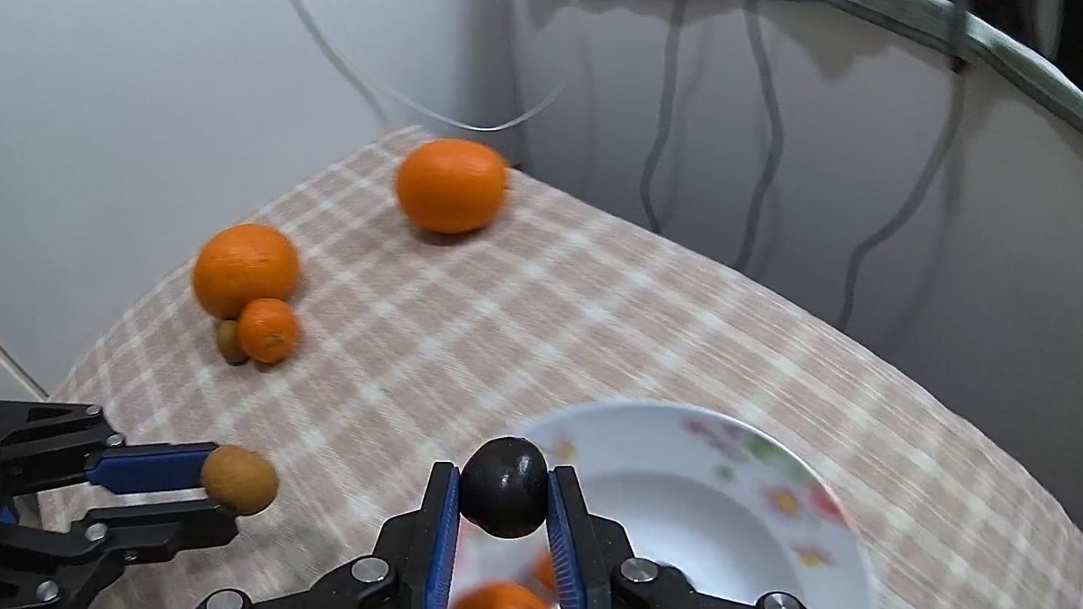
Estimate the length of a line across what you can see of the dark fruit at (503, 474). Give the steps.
Real size ≈ 2.6 cm
Opposite edges: (503, 437), (503, 538)
Size in the image = 538 - 437 = 101 px
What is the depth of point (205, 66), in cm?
27.9
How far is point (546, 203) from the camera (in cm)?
32.1
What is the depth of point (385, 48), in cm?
38.5
